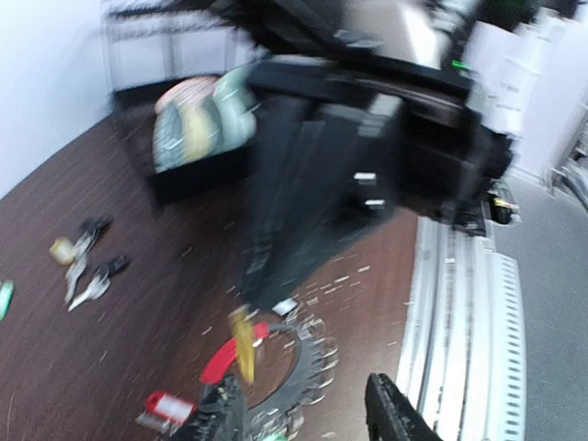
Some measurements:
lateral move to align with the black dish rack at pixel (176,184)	15.9 cm to the left.
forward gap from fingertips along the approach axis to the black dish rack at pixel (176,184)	27.7 cm.
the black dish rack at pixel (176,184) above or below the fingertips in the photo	Above.
